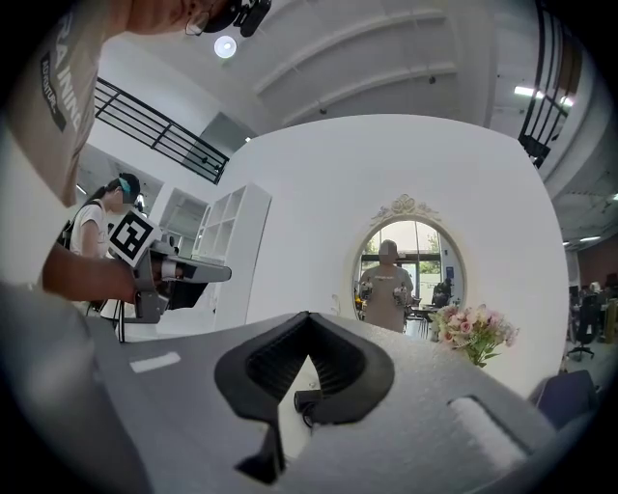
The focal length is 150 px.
Tell me how far into the scene the spot at pixel (x=284, y=274) sits, measured from the camera. A rough figure will do.
=> The camera is 86 cm from the spot at pixel (x=284, y=274).
At what distance from the camera does the spot at pixel (x=222, y=272) appear? A rough figure will do.
=> Close to 22 cm.
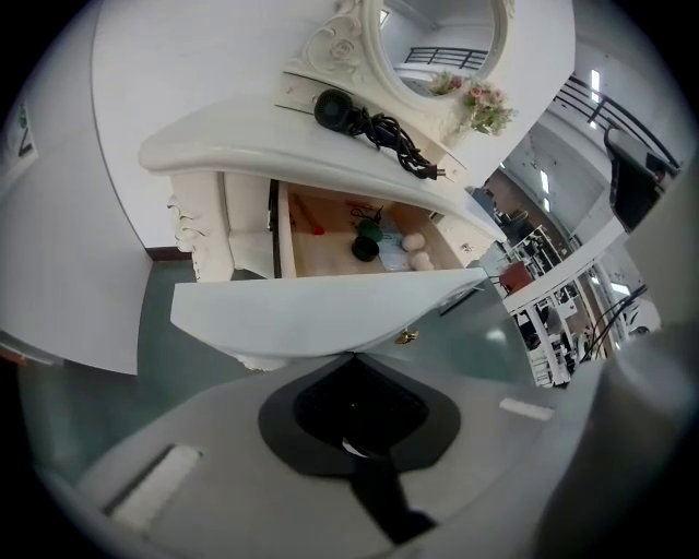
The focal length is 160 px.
Tell me how far into the scene the spot at pixel (x=216, y=356) sits, measured from the camera. A rough figure will do.
=> The camera is 57 cm from the spot at pixel (x=216, y=356).
At what distance from the camera does the spot at pixel (x=260, y=191) appear? A rough figure will do.
=> Close to 19 cm.
